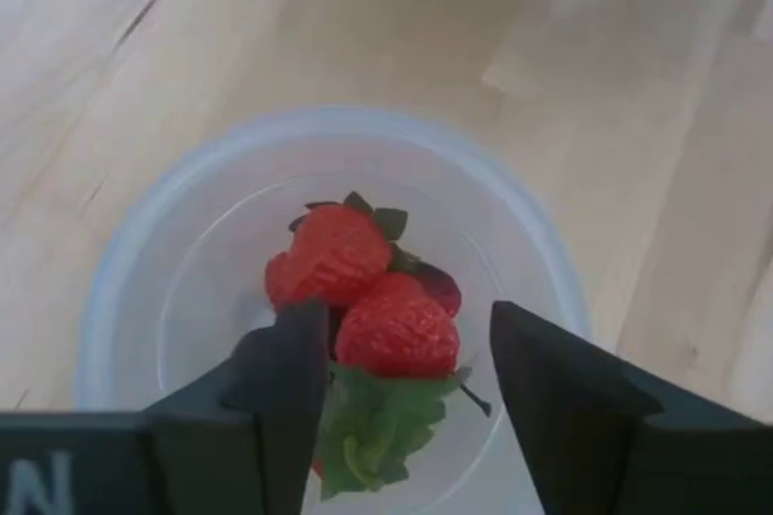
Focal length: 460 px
Lining up with the strawberry @ 397,328 — what's the left/right and up/down move for the gripper?
0.2 centimeters to the left, 0.0 centimeters up

